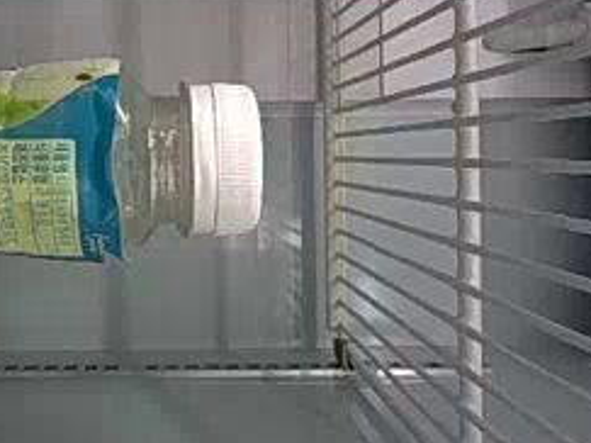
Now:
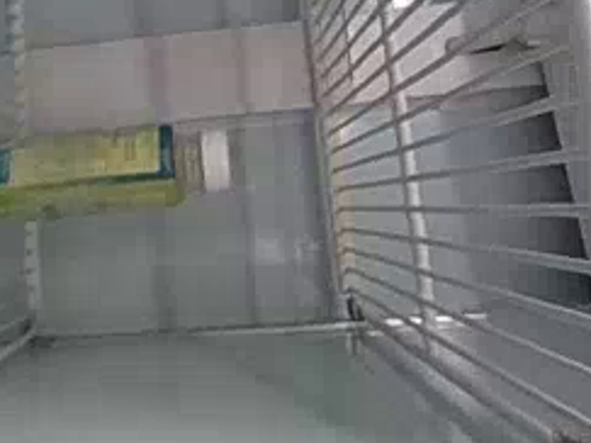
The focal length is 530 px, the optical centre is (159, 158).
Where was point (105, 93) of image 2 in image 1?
[60, 59]
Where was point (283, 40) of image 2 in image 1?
[290, 11]
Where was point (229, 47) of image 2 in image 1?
[222, 14]
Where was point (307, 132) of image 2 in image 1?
[306, 133]
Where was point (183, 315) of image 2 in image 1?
[138, 337]
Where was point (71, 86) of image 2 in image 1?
[16, 46]
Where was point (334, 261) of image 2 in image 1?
[323, 287]
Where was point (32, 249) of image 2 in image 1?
out of view
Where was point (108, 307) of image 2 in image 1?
[47, 323]
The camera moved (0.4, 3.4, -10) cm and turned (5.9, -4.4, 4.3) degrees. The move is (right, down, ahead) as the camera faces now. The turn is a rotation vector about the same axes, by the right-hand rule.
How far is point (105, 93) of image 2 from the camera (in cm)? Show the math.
Match in image 1: (60, 59)
Lens distortion: small
With the camera's turn undone = (60, 59) rotated by (-5.9, 4.4, -4.3) degrees = (98, 121)
Disparity in y = 121 - 93 = 28 px
Pixels from centre = 121 - 158 = -37 px
Depth = (focal length · move down - pixels from centre · move ahead) / disparity = (530 · 3.4 - (-37) · (-10)) / 28 = (1802 - 370) / 28 = 1432 / 28 = 51.1 cm
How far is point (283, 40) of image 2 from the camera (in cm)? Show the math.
Match in image 1: (290, 11)
Lens distortion: small
With the camera's turn undone = (290, 11) rotated by (-5.9, 4.4, -4.3) degrees = (321, 55)
Disparity in x = 321 - 283 = 38 px
Pixels from centre = 321 - 159 = 162 px
Depth = (focal length · move right - pixels from centre · move ahead) / disparity = (530 · 0.4 - 162 · (-10)) / 38 = (212 - (-1620)) / 38 = 1832 / 38 = 48.2 cm
